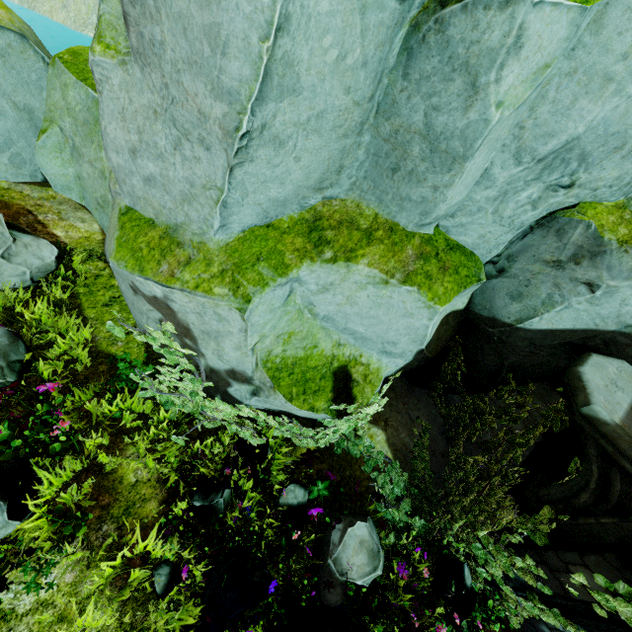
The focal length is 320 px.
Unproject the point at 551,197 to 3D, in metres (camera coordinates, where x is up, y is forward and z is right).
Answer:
(1.22, 3.27, 2.43)

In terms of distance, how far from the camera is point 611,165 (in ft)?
9.70

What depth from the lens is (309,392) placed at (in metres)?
3.98

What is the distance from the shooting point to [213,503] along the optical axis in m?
3.62

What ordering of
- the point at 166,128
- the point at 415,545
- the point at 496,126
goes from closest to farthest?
the point at 496,126
the point at 166,128
the point at 415,545

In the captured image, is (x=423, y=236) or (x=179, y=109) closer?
(x=179, y=109)

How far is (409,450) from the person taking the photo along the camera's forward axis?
5.54m

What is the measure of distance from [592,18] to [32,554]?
6.43 m

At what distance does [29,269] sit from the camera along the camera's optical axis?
13.6 feet

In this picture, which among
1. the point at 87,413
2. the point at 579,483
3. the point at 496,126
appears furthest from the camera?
the point at 87,413

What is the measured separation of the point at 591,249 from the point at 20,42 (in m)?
8.15

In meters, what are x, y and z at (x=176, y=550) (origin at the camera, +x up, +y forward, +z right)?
(-2.57, 3.46, -1.53)

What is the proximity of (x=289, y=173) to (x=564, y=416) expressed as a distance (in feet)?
13.4

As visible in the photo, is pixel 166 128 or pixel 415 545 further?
pixel 415 545

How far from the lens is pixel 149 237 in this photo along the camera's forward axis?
3725 mm

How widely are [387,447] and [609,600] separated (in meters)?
3.07

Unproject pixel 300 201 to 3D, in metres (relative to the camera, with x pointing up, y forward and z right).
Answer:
(1.24, 3.43, -0.17)

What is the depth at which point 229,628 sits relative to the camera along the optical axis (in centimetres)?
333

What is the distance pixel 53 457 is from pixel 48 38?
36.4 m

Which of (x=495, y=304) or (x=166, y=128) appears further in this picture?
(x=495, y=304)

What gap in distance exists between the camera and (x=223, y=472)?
13.8 feet

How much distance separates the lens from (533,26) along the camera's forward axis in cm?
219

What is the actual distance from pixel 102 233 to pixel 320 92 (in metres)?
5.01
